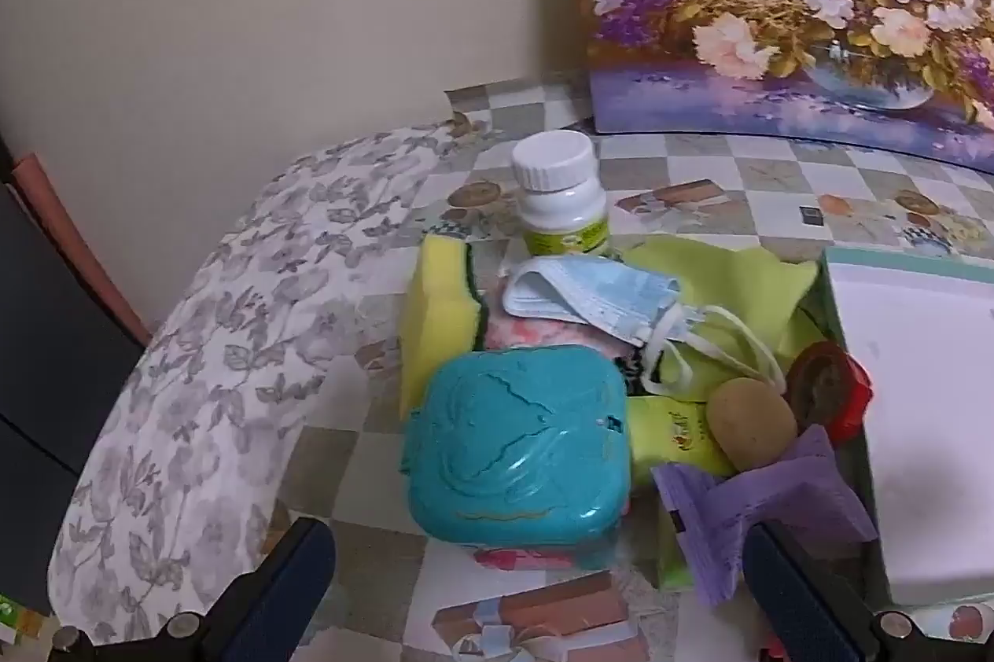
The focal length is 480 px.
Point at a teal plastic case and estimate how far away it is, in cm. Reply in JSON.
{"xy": [518, 448], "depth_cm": 16.7}
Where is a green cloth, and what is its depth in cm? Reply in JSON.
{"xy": [763, 288], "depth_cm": 24.8}
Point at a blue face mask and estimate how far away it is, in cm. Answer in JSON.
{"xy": [627, 303], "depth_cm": 21.8}
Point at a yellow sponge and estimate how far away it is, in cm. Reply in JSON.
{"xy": [443, 317], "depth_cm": 21.4}
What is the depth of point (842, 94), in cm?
36.0
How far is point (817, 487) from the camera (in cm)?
16.2
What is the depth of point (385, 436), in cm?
29.0
